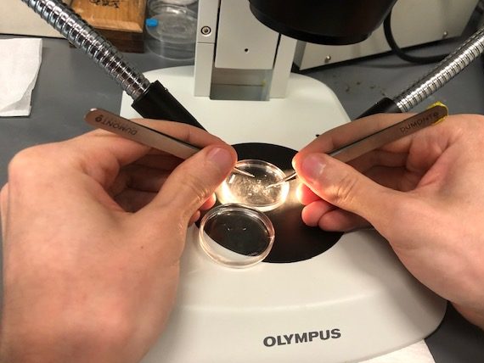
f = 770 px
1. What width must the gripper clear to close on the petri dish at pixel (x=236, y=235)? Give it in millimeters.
approximately 38 mm
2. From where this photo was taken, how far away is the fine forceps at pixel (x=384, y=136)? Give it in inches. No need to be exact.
approximately 16 in
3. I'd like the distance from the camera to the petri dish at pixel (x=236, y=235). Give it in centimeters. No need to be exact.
approximately 39 cm
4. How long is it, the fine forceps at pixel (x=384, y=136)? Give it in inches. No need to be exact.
approximately 4 in
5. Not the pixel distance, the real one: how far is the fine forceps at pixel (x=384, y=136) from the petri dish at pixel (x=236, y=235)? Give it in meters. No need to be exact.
approximately 0.09 m
